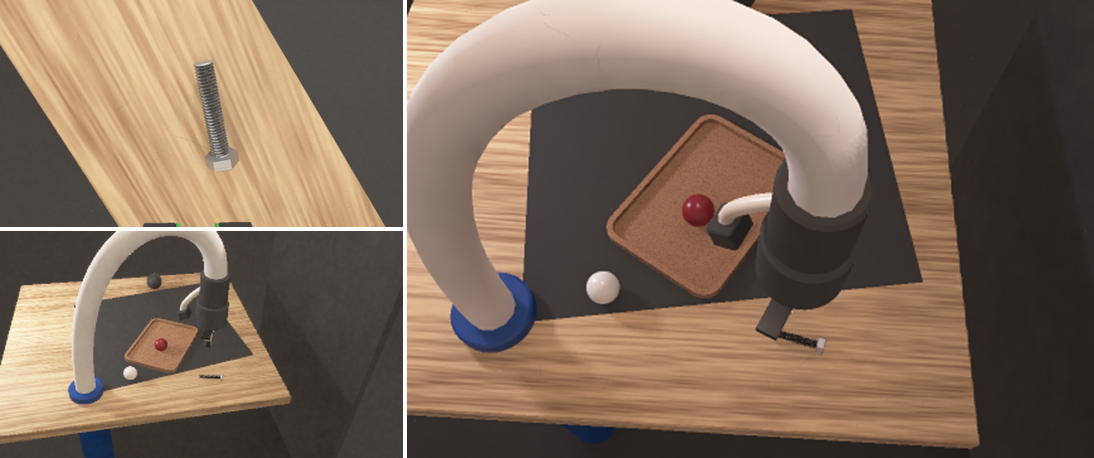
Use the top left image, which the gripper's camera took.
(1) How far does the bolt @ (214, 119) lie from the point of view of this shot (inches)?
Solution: Roughly 7.9 in
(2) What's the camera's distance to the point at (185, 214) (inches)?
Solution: Roughly 9.6 in
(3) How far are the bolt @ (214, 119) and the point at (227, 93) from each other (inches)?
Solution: Roughly 0.8 in
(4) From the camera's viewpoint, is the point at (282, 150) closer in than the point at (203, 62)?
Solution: No
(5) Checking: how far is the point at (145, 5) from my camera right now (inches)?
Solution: Roughly 7.6 in
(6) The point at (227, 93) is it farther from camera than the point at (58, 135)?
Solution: No
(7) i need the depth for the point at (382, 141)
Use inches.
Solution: Roughly 8.6 in
